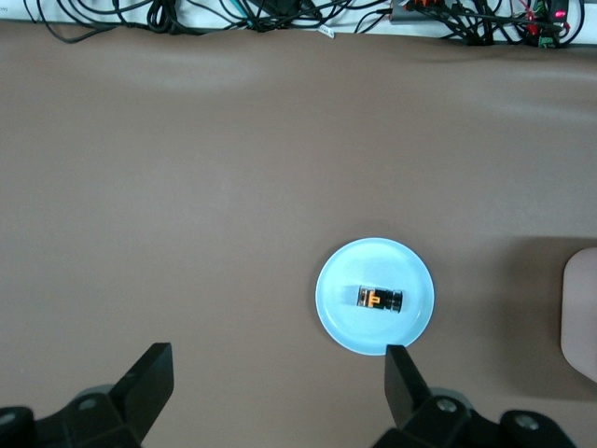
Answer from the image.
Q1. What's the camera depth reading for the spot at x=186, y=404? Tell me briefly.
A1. It's about 600 mm away.

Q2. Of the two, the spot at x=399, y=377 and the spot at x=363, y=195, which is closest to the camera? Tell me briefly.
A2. The spot at x=399, y=377 is closer to the camera.

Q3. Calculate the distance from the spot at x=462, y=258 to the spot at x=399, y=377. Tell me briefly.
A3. 511 mm

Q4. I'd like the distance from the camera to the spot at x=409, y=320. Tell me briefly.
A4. I'd estimate 580 mm.

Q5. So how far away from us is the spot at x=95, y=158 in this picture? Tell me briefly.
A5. The spot at x=95, y=158 sits about 614 mm away.

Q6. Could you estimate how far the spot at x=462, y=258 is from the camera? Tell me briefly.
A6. That's 583 mm.

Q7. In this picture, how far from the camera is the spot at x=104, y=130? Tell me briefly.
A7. I'd say 613 mm.

